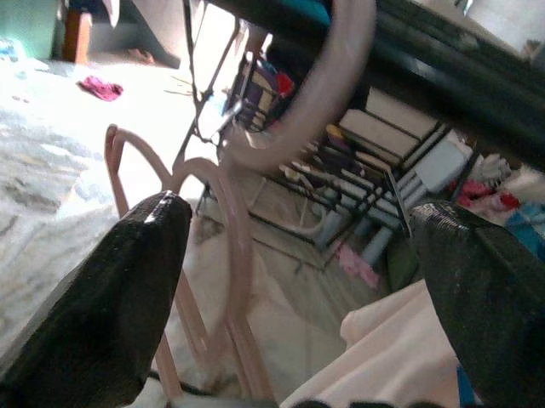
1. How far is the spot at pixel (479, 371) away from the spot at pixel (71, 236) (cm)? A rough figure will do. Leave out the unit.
114
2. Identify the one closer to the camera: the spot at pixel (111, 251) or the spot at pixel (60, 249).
spot at pixel (111, 251)
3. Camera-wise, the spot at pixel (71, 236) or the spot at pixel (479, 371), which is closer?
spot at pixel (479, 371)
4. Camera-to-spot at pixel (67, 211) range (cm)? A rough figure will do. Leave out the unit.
108
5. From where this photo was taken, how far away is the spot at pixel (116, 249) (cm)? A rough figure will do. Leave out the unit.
7
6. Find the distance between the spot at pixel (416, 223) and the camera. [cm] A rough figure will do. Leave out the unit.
10
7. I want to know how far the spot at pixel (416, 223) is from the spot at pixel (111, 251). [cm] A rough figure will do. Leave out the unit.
8
